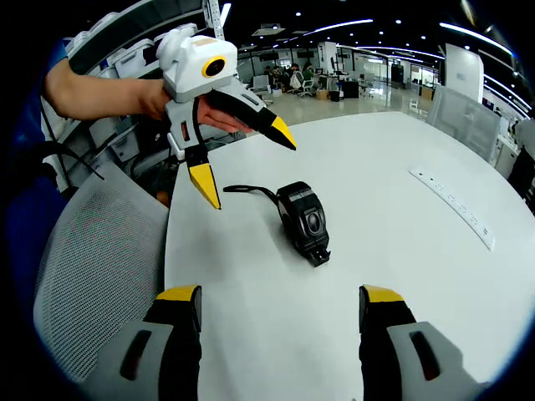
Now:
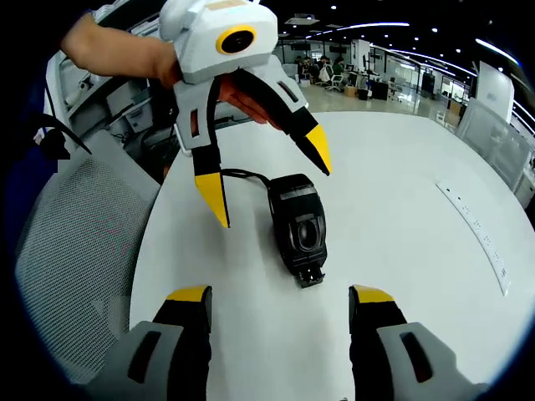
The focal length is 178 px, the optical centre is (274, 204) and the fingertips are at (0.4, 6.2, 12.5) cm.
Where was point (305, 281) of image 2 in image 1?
[317, 260]
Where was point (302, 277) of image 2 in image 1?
[314, 257]
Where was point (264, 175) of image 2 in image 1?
[265, 188]
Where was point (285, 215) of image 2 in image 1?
[295, 212]
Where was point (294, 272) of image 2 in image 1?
[306, 256]
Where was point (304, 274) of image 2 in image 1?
[315, 255]
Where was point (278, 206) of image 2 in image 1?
[289, 205]
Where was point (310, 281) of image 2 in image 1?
[320, 260]
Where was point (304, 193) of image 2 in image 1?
[306, 194]
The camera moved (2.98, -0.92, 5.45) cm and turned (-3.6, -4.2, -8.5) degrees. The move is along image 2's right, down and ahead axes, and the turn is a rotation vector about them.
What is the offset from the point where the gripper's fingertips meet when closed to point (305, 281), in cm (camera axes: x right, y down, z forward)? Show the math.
Match in image 1: (317, 260)
Lens distortion: too large to triangulate
Estimated depth ≈ 16.3 cm
Right of the camera ≈ 3.1 cm
Down from the camera ≈ 7.7 cm
From the fingertips = (right, down, depth) − fingertips = (3.1, 7.7, 16.3) − (0.4, 6.2, 12.5) = (2.7, 1.5, 3.8) cm
Between the fingers? no
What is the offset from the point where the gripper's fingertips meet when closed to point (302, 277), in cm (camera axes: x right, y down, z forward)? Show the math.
Match in image 1: (314, 257)
Lens distortion: small
Corrected for the turn = (314, 257) rotated by (3.6, 4.2, 8.5) degrees = (320, 252)
Disparity in y = 252 − 277 = -25 px
Pixels from centre = 252 − 204 = 48 px
Depth = (focal length × move down − pixels from centre × move ahead) / disparity = (178 × (-0.92) − 48 × 5.45) / (-25) = (-163.76 − 261.6) / (-25) = -425.36 / (-25) = 17.0 cm
Right of the camera ≈ 2.8 cm
Down from the camera ≈ 7.5 cm
From the fingertips = (right, down, depth) − fingertips = (2.8, 7.5, 17.0) − (0.4, 6.2, 12.5) = (2.4, 1.3, 4.5) cm
Between the fingers? no
